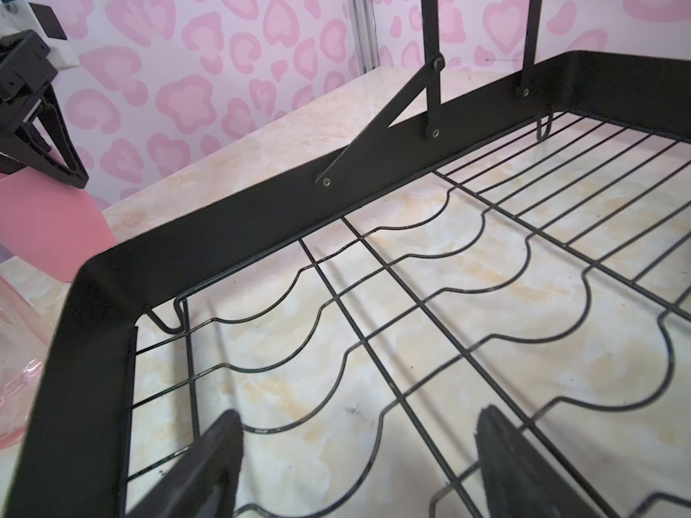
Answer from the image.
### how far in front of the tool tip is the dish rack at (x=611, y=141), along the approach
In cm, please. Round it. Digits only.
23

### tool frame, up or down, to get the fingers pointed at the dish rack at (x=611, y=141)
up

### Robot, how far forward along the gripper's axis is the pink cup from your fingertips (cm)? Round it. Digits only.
20

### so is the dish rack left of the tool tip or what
no

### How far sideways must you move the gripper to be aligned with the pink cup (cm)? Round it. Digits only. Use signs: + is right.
-27

